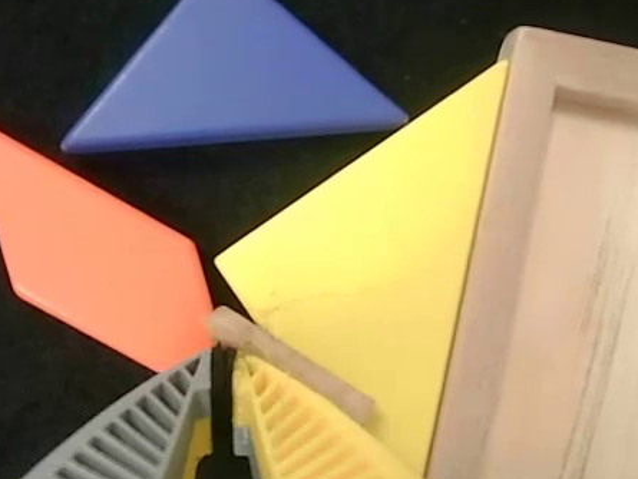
**Question:** Measure the orange parallelogram near [88, 251] to the dark blue triangle near [231, 63], straight line. Tell me briefly.
**Answer:** Approximately 4.6 cm.

**Question:** Measure the yellow triangle near [387, 264] to the spot at [198, 218], straight line. Tell me briefly.
**Answer:** Approximately 4.1 cm.

**Question:** Measure the spot at [73, 429] to the spot at [243, 217], straight line. Tell me briefly.
**Answer:** Approximately 5.7 cm.

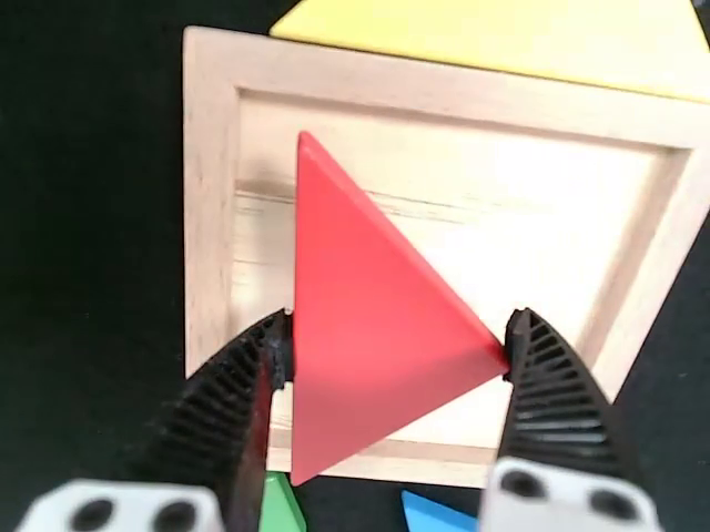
**Question:** Measure the spot at [588, 290] to the spot at [447, 478], straight line. Tell me briefly.
**Answer:** Approximately 7.8 cm.

**Question:** Measure the spot at [300, 108] to the square wooden tray near [211, 166], straight line. Tell me briefly.
**Answer:** Approximately 2.4 cm.

**Question:** Measure the spot at [170, 152] to the spot at [548, 149], straight line. Tell me briefly.
**Answer:** Approximately 8.9 cm.

